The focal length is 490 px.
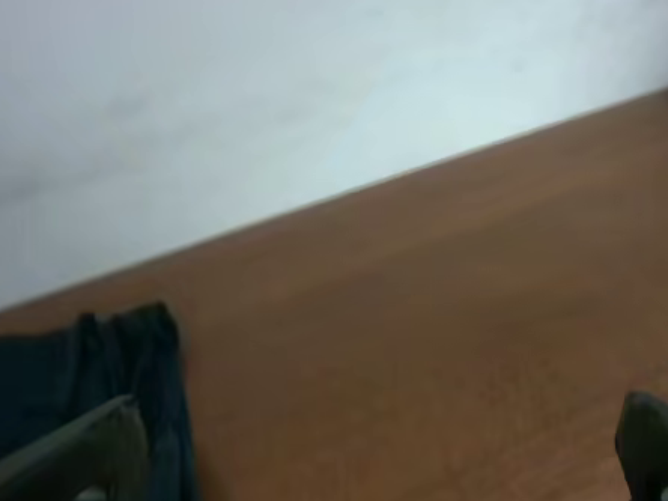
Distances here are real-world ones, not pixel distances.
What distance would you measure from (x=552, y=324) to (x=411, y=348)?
0.12 m

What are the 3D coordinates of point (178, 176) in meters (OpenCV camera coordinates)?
(-0.169, -0.081, 0.555)

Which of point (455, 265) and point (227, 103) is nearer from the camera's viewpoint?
point (455, 265)

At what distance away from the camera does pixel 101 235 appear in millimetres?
569

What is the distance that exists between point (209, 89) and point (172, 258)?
0.653 feet

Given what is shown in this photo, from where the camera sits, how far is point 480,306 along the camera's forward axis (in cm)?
42.3

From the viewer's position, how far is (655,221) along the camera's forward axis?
0.45 m

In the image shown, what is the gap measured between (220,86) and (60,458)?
48.8 centimetres

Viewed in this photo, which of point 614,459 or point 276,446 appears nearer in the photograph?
point 614,459

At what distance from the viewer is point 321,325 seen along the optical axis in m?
0.45

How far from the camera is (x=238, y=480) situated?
0.35m

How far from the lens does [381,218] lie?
0.56 meters

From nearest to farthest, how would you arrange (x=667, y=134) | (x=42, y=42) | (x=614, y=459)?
(x=614, y=459) → (x=42, y=42) → (x=667, y=134)

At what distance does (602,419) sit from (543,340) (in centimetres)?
7.7

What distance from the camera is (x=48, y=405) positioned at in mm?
396

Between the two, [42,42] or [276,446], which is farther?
[42,42]

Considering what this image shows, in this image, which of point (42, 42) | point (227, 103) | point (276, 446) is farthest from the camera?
point (227, 103)

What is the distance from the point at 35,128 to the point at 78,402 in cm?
26.8

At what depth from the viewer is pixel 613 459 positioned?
0.963 feet

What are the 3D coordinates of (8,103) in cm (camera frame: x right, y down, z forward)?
(-29.6, -13.5, 47.7)

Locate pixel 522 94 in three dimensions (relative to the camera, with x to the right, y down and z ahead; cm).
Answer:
(24.6, -20.4, 61.1)

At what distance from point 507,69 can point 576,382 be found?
40.7cm

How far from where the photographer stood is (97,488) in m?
0.09
